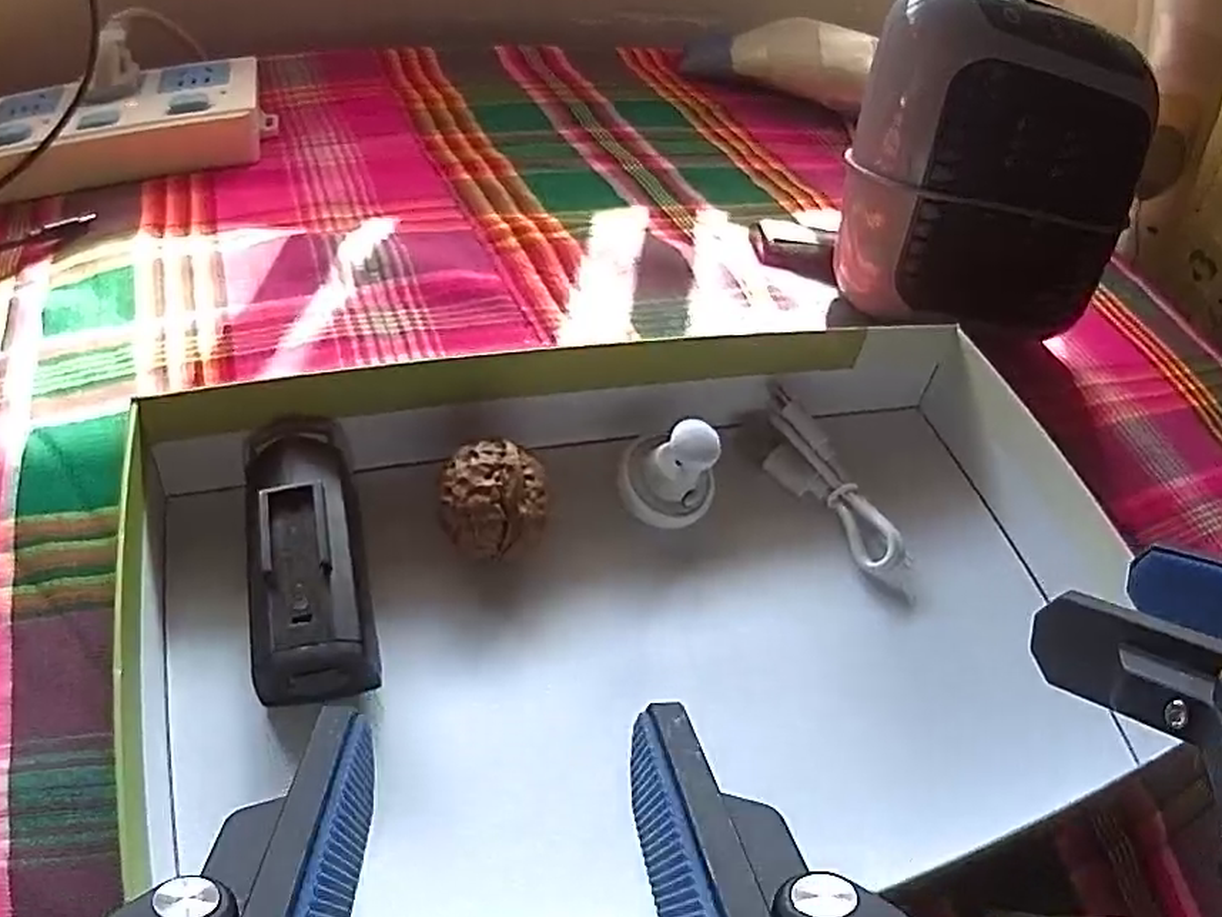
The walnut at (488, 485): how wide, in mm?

26

